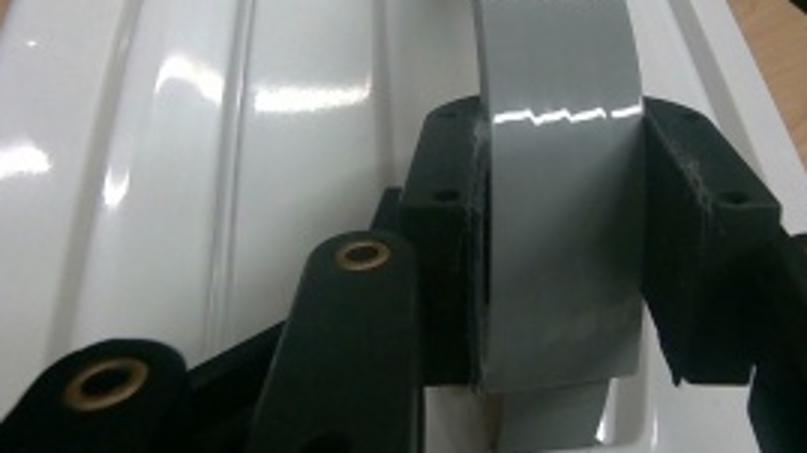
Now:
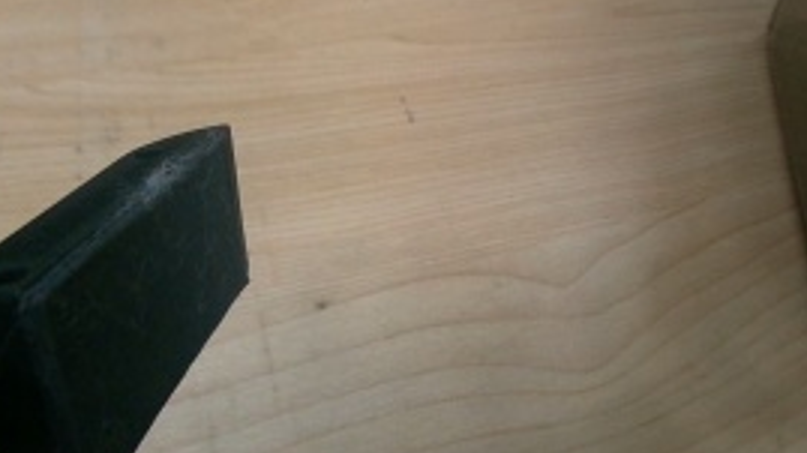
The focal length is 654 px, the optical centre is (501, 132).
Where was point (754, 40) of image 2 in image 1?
hidden
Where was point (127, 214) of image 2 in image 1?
on the gripper
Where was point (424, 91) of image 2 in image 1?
out of view
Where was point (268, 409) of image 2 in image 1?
out of view
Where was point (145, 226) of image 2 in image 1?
on the gripper
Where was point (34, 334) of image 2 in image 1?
on the gripper
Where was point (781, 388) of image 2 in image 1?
out of view
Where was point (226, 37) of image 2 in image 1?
out of view
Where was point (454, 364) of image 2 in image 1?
out of view
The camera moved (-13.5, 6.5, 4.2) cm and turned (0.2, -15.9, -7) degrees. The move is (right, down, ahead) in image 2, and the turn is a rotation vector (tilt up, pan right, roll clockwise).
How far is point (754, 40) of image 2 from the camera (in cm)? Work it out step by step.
In image 1: hidden, so can't triangulate
Depth by eye ≈ 27.0 cm
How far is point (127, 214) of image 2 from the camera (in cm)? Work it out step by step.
In image 1: it moves with the camera, so can't triangulate
Depth by eye ≈ 6.6 cm
